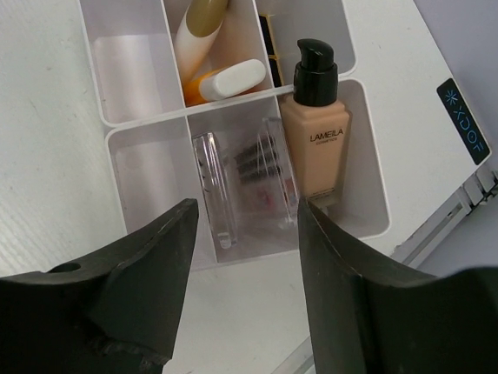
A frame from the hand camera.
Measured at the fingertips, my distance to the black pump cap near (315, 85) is 3 inches.
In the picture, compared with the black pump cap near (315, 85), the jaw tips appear lower.
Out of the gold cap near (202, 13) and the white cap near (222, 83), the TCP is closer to the white cap.
